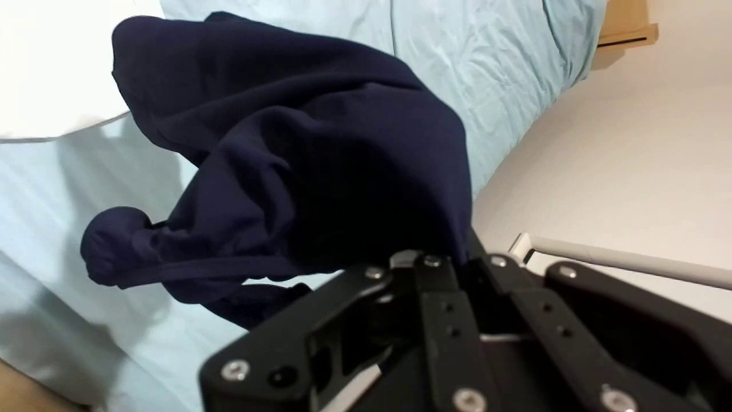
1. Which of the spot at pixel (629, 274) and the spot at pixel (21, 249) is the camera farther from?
The spot at pixel (629, 274).
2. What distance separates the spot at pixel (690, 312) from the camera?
About 0.10 meters.
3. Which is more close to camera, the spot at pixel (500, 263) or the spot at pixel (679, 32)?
The spot at pixel (500, 263).
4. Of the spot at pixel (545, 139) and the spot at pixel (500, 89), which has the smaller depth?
The spot at pixel (500, 89).
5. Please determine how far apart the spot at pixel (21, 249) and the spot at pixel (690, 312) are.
About 0.71 meters.
